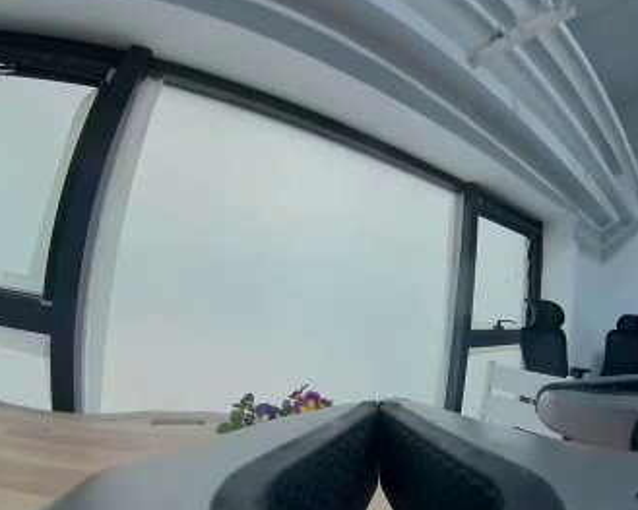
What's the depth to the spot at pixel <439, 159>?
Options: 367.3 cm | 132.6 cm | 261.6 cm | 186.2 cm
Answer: 132.6 cm
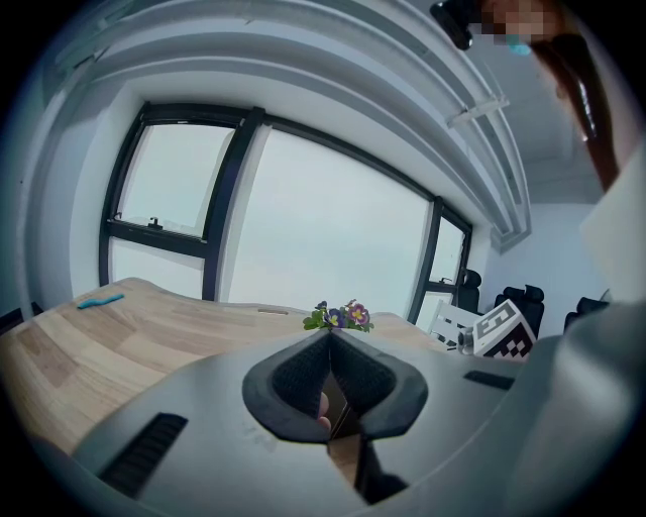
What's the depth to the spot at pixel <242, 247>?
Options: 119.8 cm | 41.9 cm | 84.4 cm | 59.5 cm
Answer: 84.4 cm
